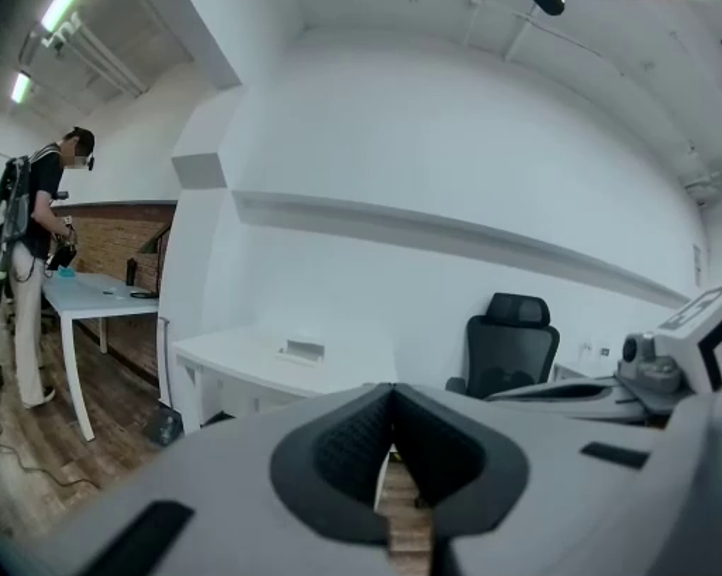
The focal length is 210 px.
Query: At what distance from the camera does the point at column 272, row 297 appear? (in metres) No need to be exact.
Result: Estimated at 1.21 meters.
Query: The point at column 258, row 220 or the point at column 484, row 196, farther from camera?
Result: The point at column 258, row 220 is further.
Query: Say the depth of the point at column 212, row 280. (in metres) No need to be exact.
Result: Maybe 1.10 meters.
